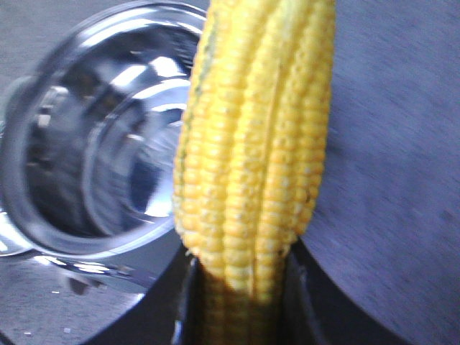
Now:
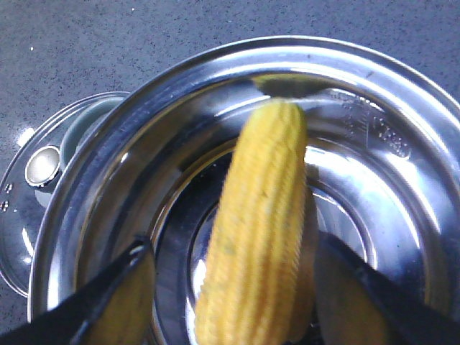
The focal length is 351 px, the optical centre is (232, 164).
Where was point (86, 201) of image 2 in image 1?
[19, 140]
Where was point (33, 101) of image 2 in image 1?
out of view
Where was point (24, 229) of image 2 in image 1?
out of view
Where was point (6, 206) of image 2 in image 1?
out of view
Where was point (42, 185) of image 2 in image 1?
out of view
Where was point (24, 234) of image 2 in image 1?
out of view
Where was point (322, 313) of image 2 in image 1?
on the gripper
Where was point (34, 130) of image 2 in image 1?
out of view
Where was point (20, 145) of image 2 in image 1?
out of view
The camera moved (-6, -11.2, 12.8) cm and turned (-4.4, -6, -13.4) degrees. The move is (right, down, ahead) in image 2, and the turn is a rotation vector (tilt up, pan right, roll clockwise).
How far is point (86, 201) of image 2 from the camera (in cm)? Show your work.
Match in image 1: (19, 140)
Lens distortion: small
Corrected for the turn = (19, 140) rotated by (4.4, 6, 13.4) degrees = (77, 72)
Parallax in y = 72 - 201 = -129 px
Pixels from centre = 72 - 164 = -92 px
Depth = (focal length × move down - pixels from centre × move ahead) / parallax = (351 × (-11.2) - (-92) × 12.8) / (-129) = (-3931.2 - (-1177.6)) / (-129) = -2753.6 / (-129) = 21.3 cm
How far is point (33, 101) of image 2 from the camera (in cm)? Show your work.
Match in image 1: out of view, so can't triangulate
Depth by eye ≈ 46.4 cm
